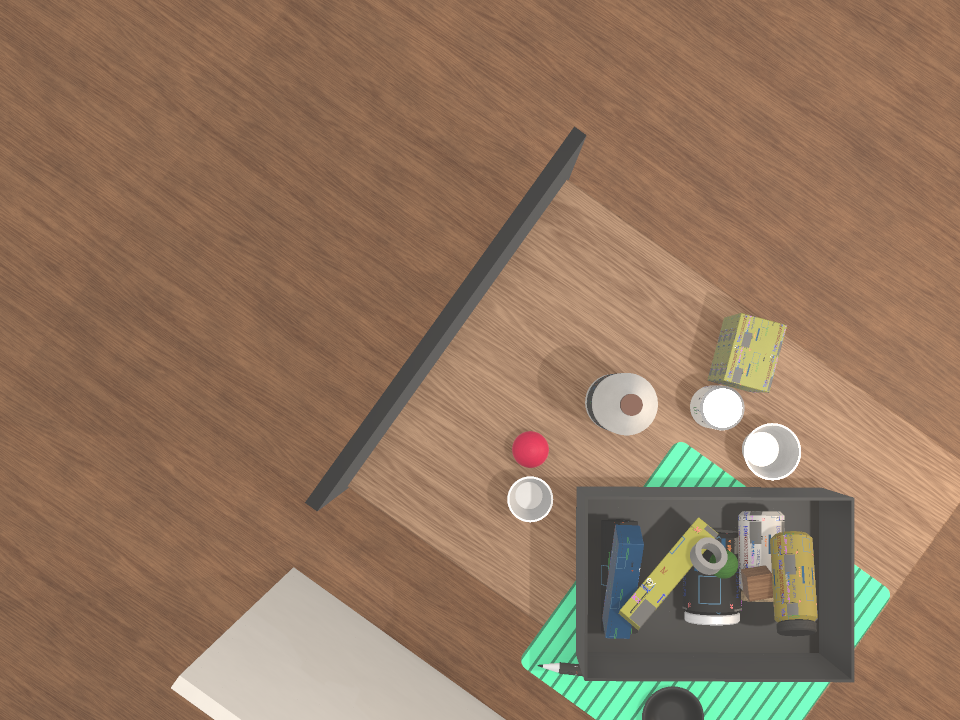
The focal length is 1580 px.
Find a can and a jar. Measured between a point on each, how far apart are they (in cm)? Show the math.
Can: at (717, 407), depth: about 233.7 cm
Jar: at (793, 583), depth: about 224.0 cm
Gap in the image plane: about 26.3 cm
Depth gap = 233.7 - 224.0 = 9.7 cm
Straight-line distance = sqrt(gap in the image plane^2 + depth gap^2) = sqrt(26.3^2 + 9.7^2) = 28.0 cm
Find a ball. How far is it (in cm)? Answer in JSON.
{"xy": [530, 449], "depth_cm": 240.2}
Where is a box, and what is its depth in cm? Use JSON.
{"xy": [622, 579], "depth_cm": 230.2}
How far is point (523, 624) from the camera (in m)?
3.246
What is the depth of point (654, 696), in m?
2.433
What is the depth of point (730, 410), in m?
2.336
